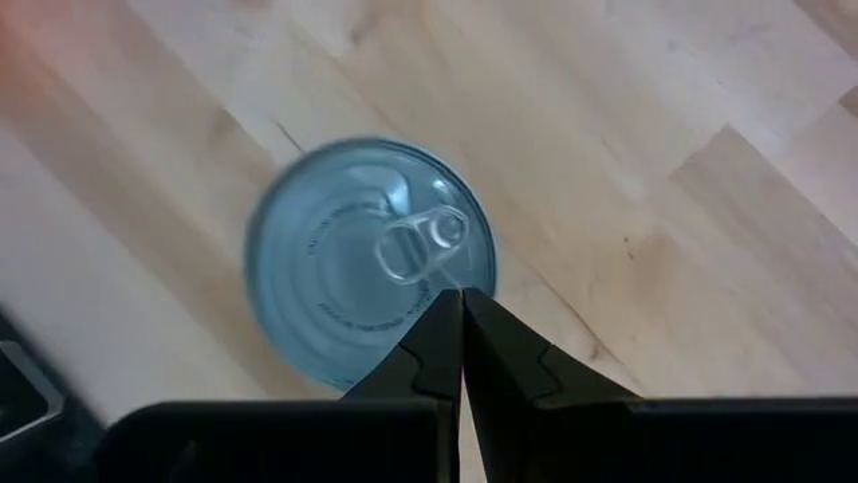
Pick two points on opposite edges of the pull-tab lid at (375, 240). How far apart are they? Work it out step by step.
True span ≈ 8.3 cm
Opposite edges: (257, 317), (463, 183)
Apparent span = sqrt((463 - 257)^2 + (317 - 183)^2) = 246 px
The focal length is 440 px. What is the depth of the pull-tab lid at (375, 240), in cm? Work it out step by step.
Distance = focal length * true span / apparent span = 440 * 8.3 / 246 = 14.8 cm
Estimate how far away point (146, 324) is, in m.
0.190
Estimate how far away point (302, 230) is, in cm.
14.7
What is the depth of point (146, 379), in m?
0.192
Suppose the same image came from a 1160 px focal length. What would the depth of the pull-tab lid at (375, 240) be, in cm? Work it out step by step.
Distance = focal length * true span / apparent span = 1160 * 8.3 / 246 = 39.1 cm
